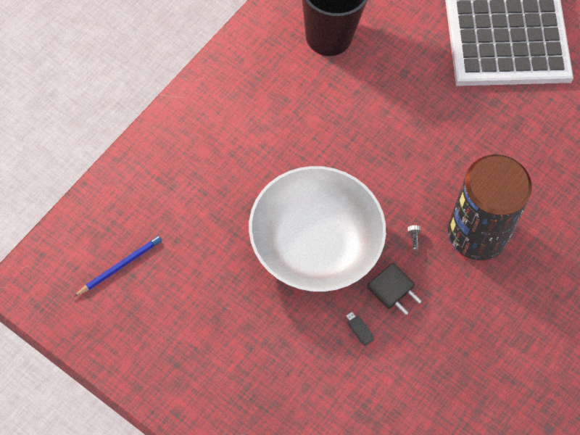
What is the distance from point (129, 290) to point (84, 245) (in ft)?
0.227

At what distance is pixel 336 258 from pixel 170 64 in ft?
3.763

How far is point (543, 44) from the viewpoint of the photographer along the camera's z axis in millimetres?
1544

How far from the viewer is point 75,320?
1400mm

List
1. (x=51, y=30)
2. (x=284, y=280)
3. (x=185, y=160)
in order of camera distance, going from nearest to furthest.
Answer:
(x=284, y=280)
(x=185, y=160)
(x=51, y=30)

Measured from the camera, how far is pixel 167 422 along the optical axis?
1360mm

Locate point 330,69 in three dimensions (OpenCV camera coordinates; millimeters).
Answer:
(45, -164, 1536)

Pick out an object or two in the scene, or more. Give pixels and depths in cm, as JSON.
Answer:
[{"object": "plug", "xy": [392, 287], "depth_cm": 141.6}, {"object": "bowl", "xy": [317, 228], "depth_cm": 145.1}]

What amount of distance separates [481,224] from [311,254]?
0.184 metres

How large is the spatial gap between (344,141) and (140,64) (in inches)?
42.29

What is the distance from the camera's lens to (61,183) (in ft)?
7.865

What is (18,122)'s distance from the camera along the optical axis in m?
2.443

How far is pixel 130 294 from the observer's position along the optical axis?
1414 millimetres

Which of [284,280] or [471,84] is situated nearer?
[284,280]

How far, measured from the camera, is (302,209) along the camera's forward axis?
1458mm

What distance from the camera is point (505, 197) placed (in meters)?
1.344

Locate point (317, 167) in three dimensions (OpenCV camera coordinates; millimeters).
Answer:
(29, -53, 1441)
